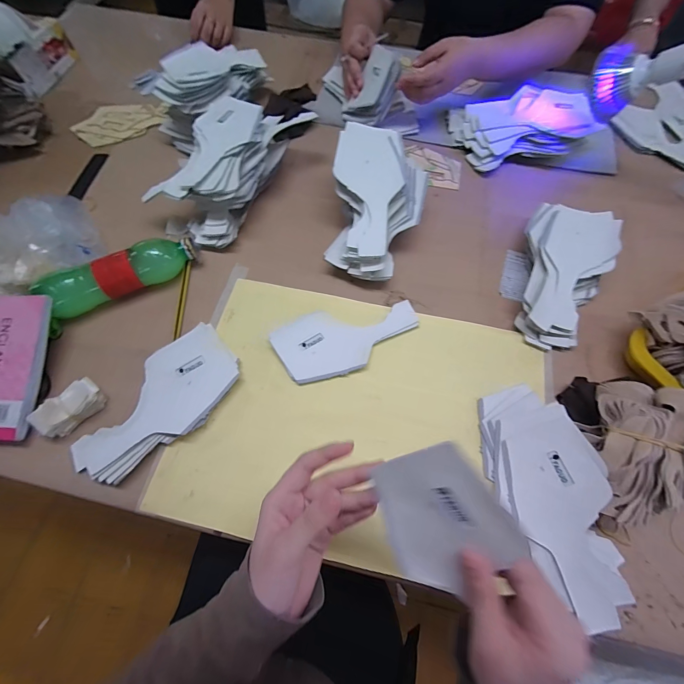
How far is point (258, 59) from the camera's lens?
1.941 ft

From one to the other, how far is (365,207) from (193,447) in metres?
0.375

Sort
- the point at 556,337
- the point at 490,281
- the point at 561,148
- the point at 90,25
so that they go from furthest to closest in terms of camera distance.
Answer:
1. the point at 90,25
2. the point at 561,148
3. the point at 490,281
4. the point at 556,337

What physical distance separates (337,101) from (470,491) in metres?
0.713

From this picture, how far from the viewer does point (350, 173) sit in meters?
0.446

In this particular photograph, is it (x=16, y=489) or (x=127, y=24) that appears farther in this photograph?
(x=16, y=489)

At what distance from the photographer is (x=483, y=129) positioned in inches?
22.12

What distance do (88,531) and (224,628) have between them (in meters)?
1.041

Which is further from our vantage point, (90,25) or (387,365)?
(90,25)

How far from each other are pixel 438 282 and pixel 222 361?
0.322 meters

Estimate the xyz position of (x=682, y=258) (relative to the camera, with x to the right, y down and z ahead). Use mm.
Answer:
(518, -127, 492)

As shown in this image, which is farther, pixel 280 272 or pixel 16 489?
pixel 16 489

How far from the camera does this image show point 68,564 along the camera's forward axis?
918 millimetres

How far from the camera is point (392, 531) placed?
0.782 ft

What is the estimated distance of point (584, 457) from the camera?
336 mm

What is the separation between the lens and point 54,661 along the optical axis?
0.842 meters

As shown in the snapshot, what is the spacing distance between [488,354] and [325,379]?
0.724ft

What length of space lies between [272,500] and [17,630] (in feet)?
3.953

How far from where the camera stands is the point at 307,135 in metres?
0.601

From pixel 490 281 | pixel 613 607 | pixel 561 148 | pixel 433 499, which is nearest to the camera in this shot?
pixel 433 499

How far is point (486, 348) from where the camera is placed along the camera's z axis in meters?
0.437

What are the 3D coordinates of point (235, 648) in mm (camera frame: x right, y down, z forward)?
(-70, 202, 213)

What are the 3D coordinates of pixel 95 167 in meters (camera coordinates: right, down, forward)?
(-0.422, -0.299, 0.556)
